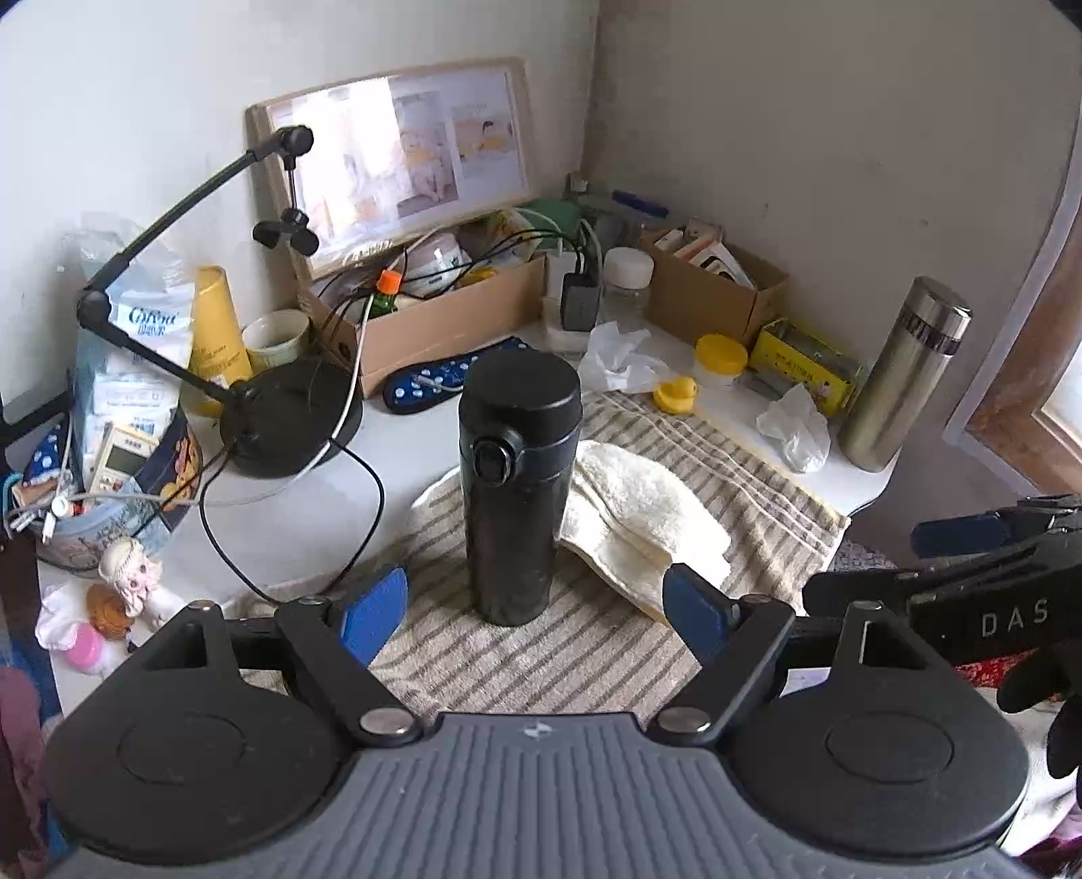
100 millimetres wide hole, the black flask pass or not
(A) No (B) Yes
B
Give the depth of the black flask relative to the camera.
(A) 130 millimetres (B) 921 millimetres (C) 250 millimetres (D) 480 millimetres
C
